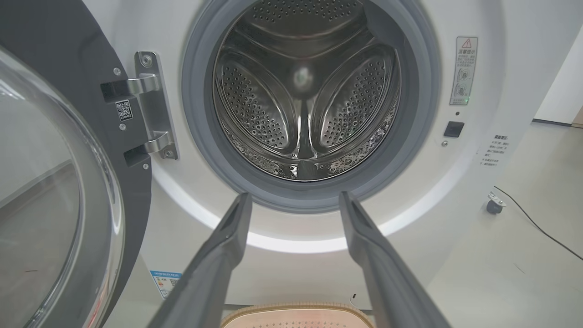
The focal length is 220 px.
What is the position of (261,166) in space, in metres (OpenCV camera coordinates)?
(-0.042, -0.014, 0.314)

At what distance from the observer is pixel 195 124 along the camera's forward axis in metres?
0.276

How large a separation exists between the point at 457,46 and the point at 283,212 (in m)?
0.296

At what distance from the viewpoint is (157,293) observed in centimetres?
45.3

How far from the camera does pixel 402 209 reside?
326 millimetres

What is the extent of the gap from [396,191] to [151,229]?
388mm

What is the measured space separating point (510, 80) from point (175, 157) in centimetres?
40.5

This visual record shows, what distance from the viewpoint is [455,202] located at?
12.48 inches

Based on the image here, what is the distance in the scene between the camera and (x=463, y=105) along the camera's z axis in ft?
0.827

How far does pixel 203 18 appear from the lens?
8.94 inches

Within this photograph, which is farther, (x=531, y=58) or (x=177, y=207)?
(x=177, y=207)

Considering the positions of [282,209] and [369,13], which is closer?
[369,13]

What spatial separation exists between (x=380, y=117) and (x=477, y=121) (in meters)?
0.110

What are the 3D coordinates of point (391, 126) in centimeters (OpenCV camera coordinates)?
(12.5, -6.3, 28.0)

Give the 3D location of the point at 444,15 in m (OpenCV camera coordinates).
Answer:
(0.149, -0.156, 0.207)

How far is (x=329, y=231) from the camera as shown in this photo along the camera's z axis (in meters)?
0.366

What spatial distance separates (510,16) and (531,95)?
3.57 inches

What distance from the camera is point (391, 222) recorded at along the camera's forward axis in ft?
1.116

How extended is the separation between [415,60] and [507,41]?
8.9 centimetres

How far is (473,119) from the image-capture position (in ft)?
0.846

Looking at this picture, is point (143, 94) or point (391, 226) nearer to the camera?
point (143, 94)
